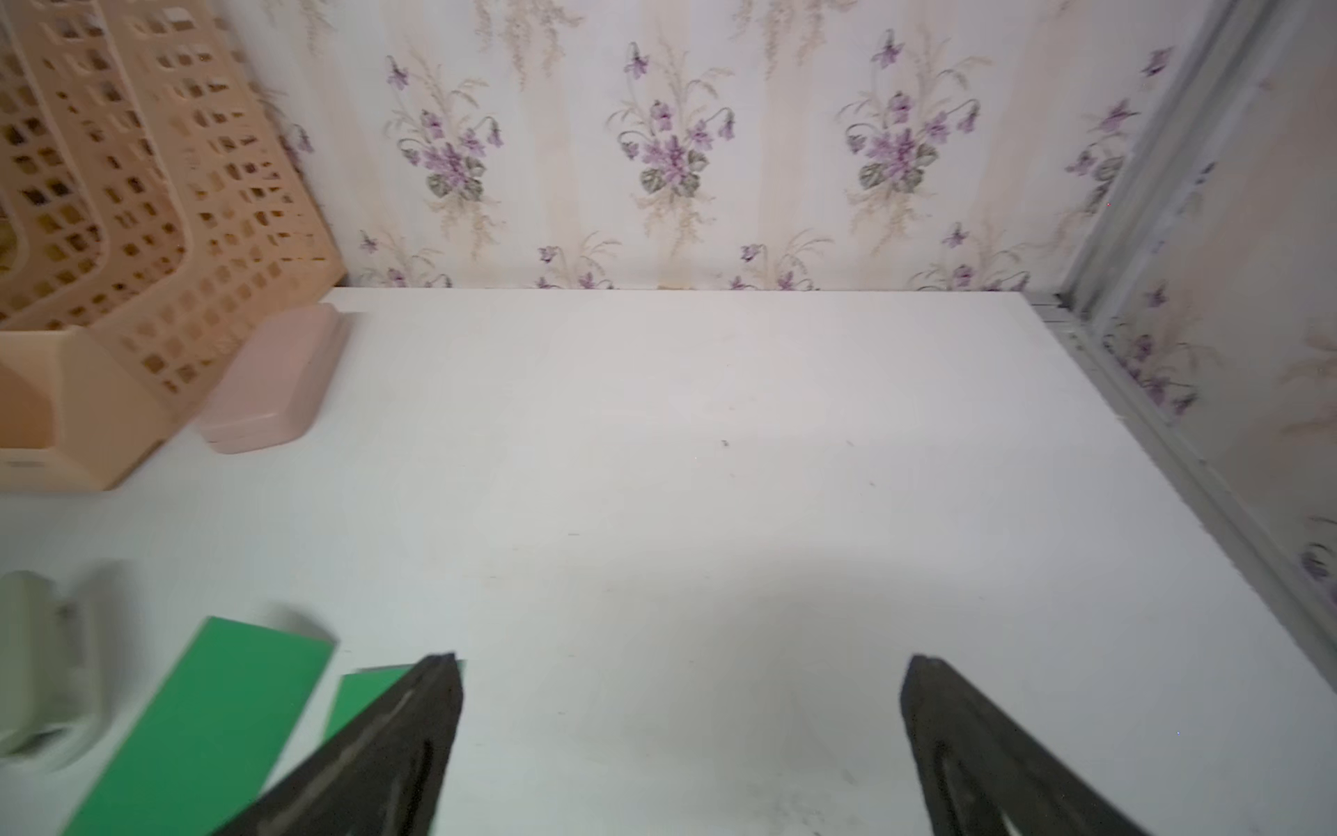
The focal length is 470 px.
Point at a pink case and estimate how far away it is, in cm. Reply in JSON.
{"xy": [262, 405], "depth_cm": 37.4}
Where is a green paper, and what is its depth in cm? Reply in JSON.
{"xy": [197, 756], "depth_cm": 22.5}
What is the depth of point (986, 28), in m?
0.40
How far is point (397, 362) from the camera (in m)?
0.45
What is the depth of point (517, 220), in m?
0.53
